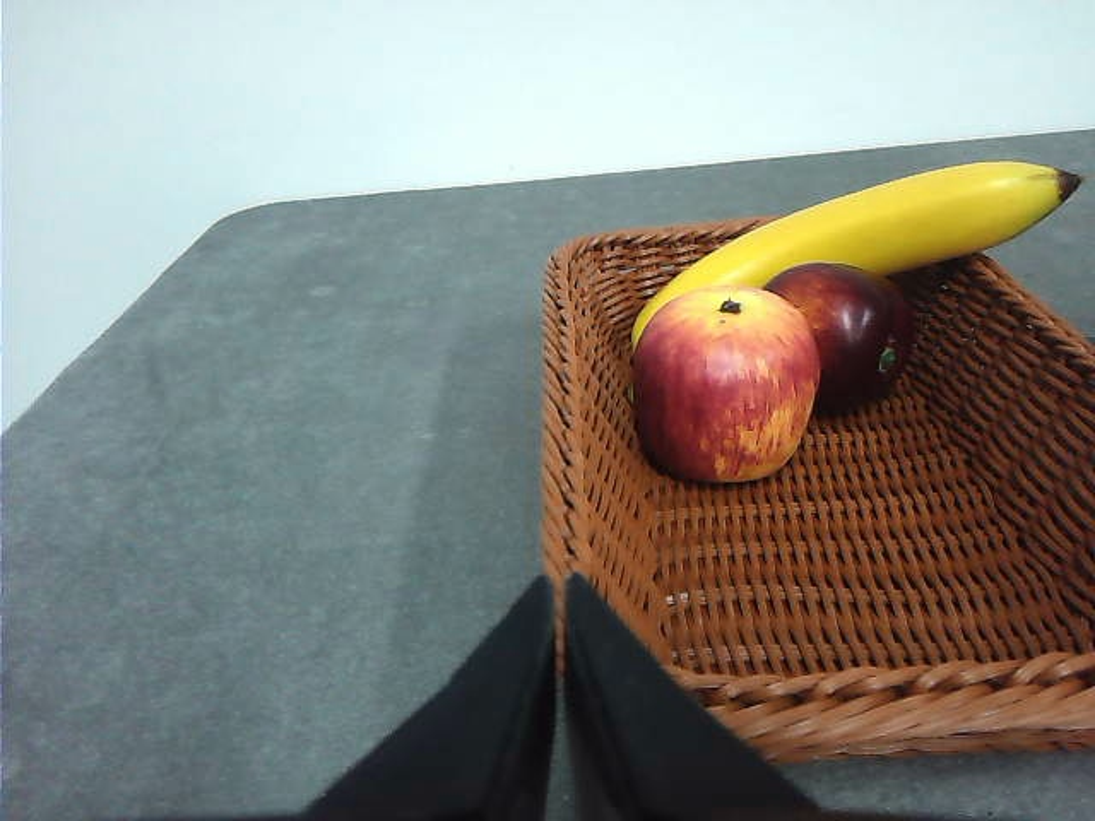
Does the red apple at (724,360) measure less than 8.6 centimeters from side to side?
yes
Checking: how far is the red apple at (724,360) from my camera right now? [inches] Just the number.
10.7
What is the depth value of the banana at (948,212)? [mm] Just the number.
328
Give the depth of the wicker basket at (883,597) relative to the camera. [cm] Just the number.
25.8
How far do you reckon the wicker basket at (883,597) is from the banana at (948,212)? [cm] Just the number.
17.1
